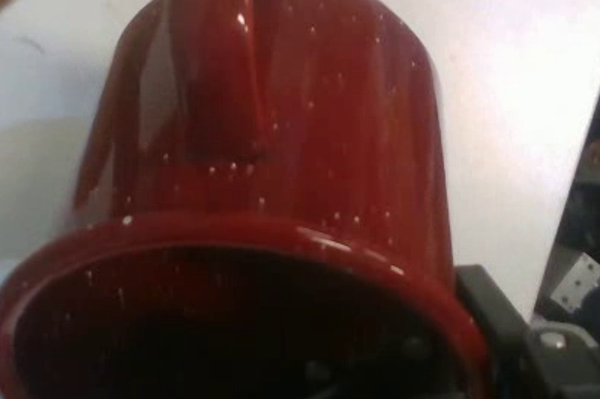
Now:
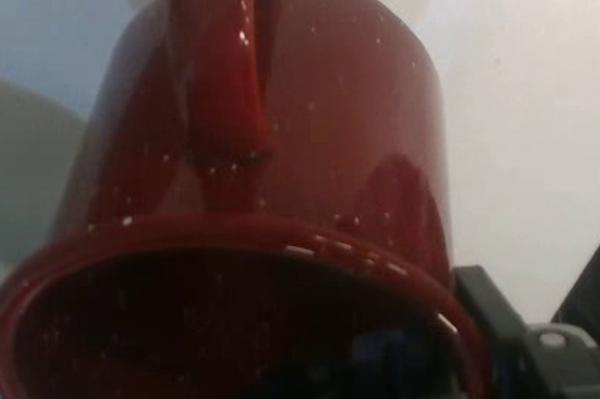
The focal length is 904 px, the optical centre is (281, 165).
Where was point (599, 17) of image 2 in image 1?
[518, 14]
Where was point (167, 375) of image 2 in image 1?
moved
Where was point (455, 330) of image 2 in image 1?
moved
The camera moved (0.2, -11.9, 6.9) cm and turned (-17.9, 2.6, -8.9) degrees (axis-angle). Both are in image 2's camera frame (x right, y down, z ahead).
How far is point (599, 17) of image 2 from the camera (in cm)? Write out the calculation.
Match in image 1: (518, 14)
Lens distortion: small
Corrected for the turn = (518, 14) rotated by (17.9, -2.6, 8.9) degrees = (542, -257)
Shift in y = -257 - 17 = -274 px
Pixels from centre = -257 - 165 = -422 px
Depth = (focal length * move down - pixels from centre * move ahead) / shift = (904 * (-11.9) - (-422) * 6.9) / (-274) = (-10757.6 - (-2911.8)) / (-274) = -7845.8 / (-274) = 28.6 cm
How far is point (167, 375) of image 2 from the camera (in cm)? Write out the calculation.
Match in image 1: it moved, so can't triangulate
Estimated depth ~ 20.3 cm
